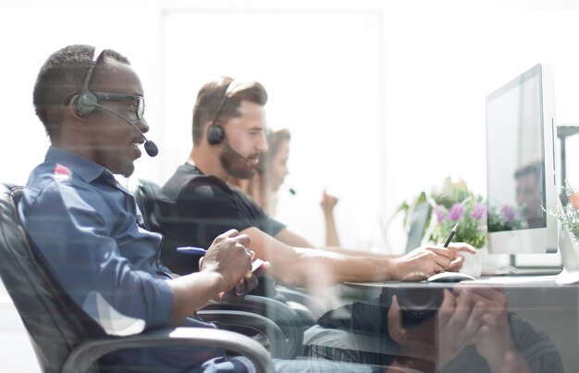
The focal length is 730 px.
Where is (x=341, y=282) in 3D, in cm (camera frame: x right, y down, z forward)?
(13, 24, 185)

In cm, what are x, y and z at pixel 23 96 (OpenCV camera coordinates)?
(-56, -19, 153)

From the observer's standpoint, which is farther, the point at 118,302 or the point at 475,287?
the point at 475,287

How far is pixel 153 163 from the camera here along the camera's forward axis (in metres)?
1.60

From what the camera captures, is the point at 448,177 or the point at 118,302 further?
the point at 448,177

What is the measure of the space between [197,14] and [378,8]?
16.4 inches

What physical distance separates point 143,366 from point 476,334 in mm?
728

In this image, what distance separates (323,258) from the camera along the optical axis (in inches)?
70.6

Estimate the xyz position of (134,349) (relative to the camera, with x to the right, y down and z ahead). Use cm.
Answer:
(-27, 29, 130)

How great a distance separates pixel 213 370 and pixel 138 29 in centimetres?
76

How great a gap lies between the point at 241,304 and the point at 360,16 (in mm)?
711

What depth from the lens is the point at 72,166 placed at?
1.36 meters

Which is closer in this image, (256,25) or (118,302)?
(118,302)

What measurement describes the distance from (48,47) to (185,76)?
308mm

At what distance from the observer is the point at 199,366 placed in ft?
4.54

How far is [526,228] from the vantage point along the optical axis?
1.90 metres

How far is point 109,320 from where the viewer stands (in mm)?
1286

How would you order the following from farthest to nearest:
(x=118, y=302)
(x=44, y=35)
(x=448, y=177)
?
1. (x=448, y=177)
2. (x=44, y=35)
3. (x=118, y=302)

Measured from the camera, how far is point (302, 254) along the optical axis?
1779mm

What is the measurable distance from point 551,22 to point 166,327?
1.17 meters

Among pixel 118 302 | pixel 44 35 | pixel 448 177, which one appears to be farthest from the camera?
pixel 448 177

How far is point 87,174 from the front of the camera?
136cm

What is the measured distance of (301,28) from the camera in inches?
66.8
